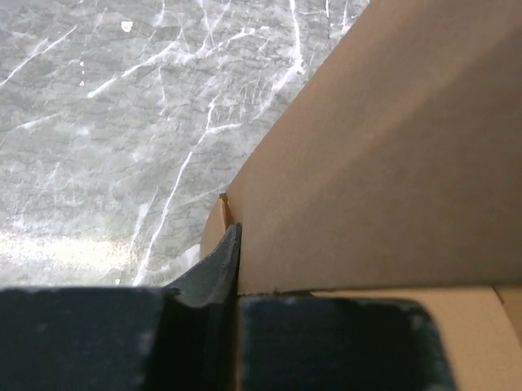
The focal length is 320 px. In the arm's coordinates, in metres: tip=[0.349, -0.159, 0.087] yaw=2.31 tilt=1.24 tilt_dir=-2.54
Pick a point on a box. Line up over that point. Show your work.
Box: pixel (383, 183)
Going straight down, the gripper lands at: (247, 235)
Error right in the image ≈ 0.000 m
Error up in the image ≈ -0.006 m (measured parallel to the ground, though from here the point appears above the landing spot)
Image right, in the arm's axes = (cos(yaw), sin(yaw)) = (cos(2.31), sin(2.31)) = (-0.674, 0.739)
Image up, in the arm's axes = (-sin(yaw), cos(yaw)) = (-0.739, -0.674)
Move = error right · image right + error up · image up = 0.000 · (-0.674, 0.739) + (-0.006) · (-0.739, -0.674) = (0.004, 0.004) m
New position = tip + move = (0.349, -0.159) + (0.004, 0.004) = (0.353, -0.155) m
Length of the move = √(0.004² + 0.004²) = 0.006 m
Already lined up (within 0.02 m)? 0.006 < 0.02, so yes
